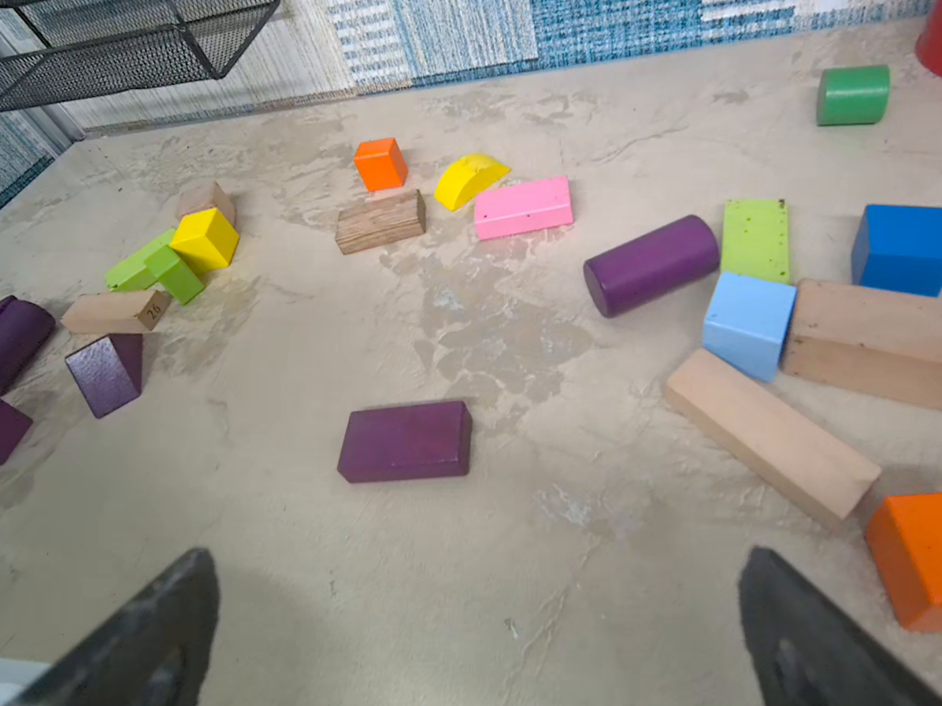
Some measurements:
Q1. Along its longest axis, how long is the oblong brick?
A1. 6.2 centimetres

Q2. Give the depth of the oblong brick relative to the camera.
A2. 24.4 centimetres

